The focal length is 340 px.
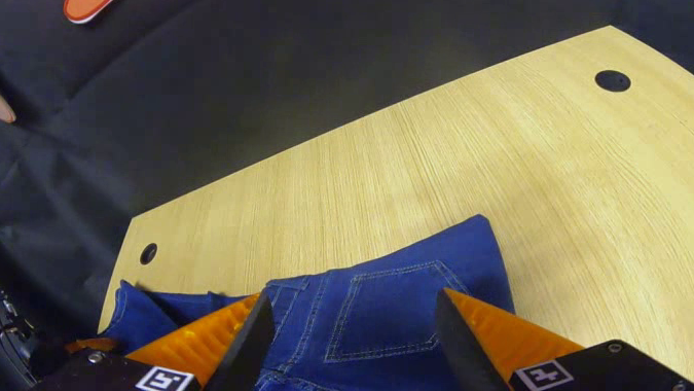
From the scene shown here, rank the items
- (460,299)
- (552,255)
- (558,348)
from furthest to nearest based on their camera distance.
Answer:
(552,255), (460,299), (558,348)

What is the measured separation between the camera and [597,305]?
19.4 cm

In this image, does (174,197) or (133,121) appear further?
(174,197)

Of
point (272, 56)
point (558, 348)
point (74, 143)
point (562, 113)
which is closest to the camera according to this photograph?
point (558, 348)

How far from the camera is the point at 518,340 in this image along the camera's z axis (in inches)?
3.81

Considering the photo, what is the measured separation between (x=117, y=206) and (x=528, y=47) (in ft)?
2.966

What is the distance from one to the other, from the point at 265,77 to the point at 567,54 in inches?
18.16

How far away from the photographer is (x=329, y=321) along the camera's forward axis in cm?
28.7

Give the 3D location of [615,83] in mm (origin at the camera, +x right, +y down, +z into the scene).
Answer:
(364, -155, 308)

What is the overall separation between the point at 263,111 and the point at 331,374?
40.9 cm

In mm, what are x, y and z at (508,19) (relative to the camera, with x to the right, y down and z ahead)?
(234, -277, 365)

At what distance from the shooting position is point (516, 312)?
23.3cm

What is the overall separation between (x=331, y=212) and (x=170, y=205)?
41.7 centimetres

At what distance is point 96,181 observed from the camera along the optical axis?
1.810 feet

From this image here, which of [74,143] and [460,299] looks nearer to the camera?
[460,299]

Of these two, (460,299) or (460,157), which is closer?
(460,299)

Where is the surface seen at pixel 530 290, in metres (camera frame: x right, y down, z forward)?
(0.150, 0.094, 0.234)

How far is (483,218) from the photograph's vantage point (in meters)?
0.279

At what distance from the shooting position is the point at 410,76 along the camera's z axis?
1.479ft

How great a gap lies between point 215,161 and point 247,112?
0.467 feet

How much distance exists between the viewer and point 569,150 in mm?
301

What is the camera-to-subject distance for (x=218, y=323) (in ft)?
0.390
